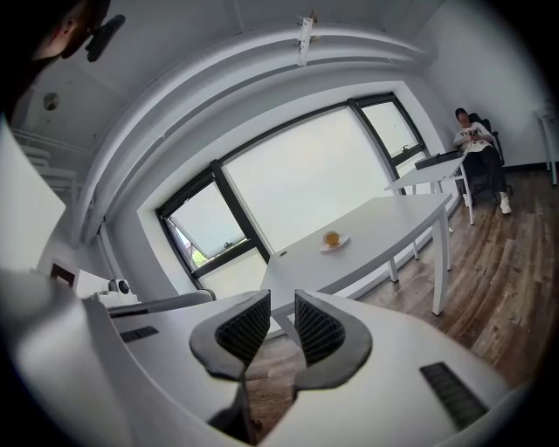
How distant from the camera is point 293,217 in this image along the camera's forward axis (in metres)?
1.279

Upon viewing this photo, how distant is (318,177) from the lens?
4.064 feet

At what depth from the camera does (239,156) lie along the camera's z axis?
48.34 inches

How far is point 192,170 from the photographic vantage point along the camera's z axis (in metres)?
1.066

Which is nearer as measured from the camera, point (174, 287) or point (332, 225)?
point (332, 225)

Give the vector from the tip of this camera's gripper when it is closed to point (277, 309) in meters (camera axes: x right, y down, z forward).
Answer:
(-0.004, 0.212, 0.250)

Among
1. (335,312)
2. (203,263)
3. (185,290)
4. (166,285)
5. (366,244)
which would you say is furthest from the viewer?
(203,263)

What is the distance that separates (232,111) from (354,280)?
1350 millimetres

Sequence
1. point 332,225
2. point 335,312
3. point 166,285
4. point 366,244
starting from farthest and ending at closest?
point 166,285 → point 332,225 → point 366,244 → point 335,312

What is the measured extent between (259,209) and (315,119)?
1142 mm

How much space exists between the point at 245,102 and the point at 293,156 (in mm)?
658

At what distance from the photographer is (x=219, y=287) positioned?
4.407 feet

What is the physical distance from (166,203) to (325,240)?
1.670 meters

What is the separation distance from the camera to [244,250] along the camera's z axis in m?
1.220

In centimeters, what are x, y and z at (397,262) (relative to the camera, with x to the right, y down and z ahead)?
(110.0, 37.8, 97.1)

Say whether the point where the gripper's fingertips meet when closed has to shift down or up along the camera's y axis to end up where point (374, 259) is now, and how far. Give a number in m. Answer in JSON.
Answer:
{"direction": "down", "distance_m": 0.056}

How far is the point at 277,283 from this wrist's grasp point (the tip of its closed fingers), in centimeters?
44.5

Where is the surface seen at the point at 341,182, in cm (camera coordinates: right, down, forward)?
(61.0, -41.0, 123.8)

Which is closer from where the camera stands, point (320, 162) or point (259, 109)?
point (259, 109)

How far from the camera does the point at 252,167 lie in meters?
1.238

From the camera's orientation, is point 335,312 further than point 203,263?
No

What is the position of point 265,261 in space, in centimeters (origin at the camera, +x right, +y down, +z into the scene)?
(-14.3, 37.3, 121.8)

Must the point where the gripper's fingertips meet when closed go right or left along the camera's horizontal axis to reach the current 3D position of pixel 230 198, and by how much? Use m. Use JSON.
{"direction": "left", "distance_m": 0.464}

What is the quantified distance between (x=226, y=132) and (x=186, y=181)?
2.237 ft

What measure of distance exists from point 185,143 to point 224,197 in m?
0.596

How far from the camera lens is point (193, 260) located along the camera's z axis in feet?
4.806

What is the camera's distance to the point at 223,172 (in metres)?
1.147
